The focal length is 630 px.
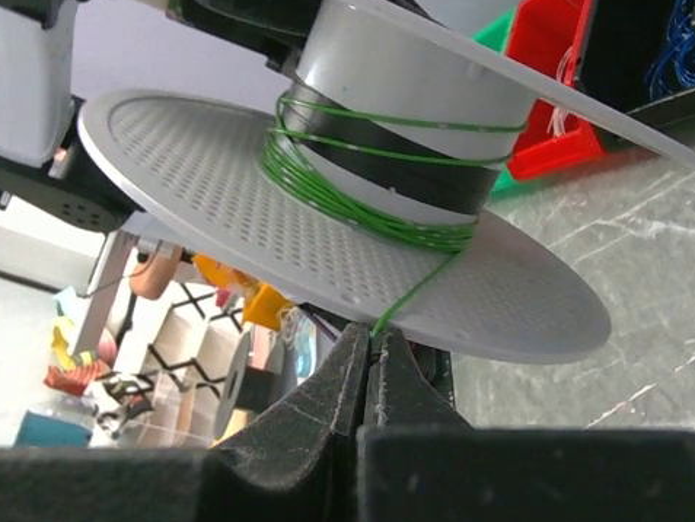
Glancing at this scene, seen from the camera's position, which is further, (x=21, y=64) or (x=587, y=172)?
(x=587, y=172)

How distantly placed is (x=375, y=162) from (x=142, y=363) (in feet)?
10.145

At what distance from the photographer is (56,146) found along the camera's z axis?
0.523 metres

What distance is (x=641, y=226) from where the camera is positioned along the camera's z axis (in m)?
0.473

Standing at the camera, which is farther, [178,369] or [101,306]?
[178,369]

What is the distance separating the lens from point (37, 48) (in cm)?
40.8

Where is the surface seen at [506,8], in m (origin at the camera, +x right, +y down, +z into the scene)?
(0.195, -0.309, 0.755)

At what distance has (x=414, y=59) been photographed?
18.6 centimetres

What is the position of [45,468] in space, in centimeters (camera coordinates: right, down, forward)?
(-1.6, 1.1, 3.5)

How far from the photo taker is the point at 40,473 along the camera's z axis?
0.114ft

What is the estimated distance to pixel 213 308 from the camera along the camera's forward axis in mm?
3543

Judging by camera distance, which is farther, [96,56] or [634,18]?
[96,56]

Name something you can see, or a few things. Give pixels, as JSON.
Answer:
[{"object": "grey spool", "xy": [195, 181]}, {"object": "green wire", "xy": [348, 196]}, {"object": "hub", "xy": [399, 79]}]

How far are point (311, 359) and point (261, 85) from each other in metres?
0.433

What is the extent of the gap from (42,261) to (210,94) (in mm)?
3105

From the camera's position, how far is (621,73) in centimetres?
49.4

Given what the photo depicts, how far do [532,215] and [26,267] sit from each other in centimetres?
356.9

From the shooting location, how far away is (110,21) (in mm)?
809
